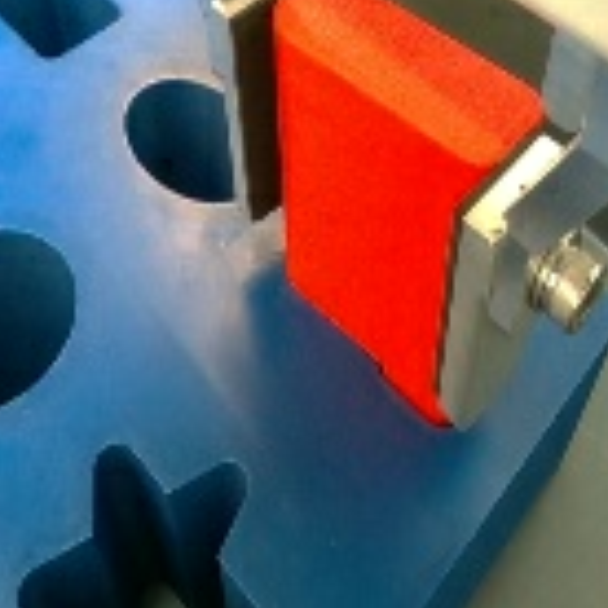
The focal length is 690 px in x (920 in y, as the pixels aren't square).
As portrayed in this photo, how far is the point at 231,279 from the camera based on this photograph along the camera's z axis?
0.162 meters

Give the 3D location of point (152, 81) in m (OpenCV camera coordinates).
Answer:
(-0.043, -0.047, 0.203)

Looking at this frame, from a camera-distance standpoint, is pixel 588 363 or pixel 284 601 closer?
pixel 284 601

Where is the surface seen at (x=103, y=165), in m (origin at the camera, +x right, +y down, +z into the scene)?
(-0.052, -0.027, 0.185)

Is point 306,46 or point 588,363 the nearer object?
point 306,46

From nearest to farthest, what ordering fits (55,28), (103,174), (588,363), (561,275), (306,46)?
(561,275) < (306,46) < (588,363) < (103,174) < (55,28)

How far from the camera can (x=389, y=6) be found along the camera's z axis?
5.16 inches

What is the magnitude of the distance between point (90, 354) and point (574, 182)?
4.06 inches

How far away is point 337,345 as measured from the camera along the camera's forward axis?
0.151m

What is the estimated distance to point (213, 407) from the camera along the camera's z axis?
14.3cm

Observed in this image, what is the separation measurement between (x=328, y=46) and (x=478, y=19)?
0.526 feet

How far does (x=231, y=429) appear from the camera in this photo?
0.140m

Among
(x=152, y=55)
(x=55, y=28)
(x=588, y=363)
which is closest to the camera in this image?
(x=588, y=363)

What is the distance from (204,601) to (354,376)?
2.15 inches

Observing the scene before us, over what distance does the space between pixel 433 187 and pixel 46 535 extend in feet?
0.280

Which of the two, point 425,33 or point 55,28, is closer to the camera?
point 425,33

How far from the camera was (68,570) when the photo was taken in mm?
129

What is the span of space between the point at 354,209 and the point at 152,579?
0.087 m

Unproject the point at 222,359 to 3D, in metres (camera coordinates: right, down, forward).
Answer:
(-0.017, 0.009, 0.150)

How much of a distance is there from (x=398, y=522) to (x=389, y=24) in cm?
6.9

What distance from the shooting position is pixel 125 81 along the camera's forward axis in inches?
7.98

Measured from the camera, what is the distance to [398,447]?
5.44 inches

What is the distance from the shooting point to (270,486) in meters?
0.133
